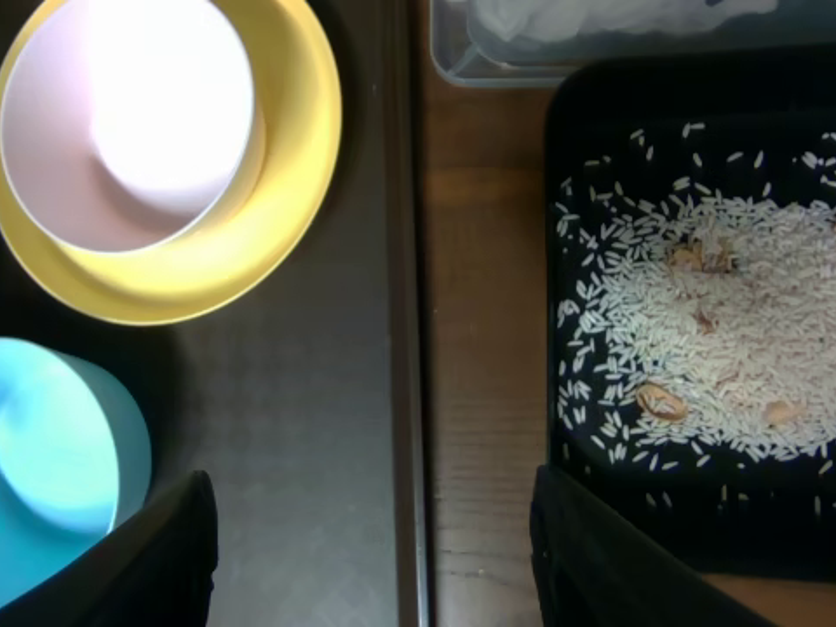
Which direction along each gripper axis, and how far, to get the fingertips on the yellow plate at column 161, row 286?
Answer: left 101 mm; down 34 mm; forward 187 mm
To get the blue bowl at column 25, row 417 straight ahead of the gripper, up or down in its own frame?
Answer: down
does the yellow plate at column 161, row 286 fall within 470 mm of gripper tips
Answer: yes
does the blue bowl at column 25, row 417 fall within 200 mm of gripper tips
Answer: no
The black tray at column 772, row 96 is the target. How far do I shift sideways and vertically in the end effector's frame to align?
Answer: right 161 mm; up 56 mm
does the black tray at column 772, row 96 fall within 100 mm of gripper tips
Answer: no
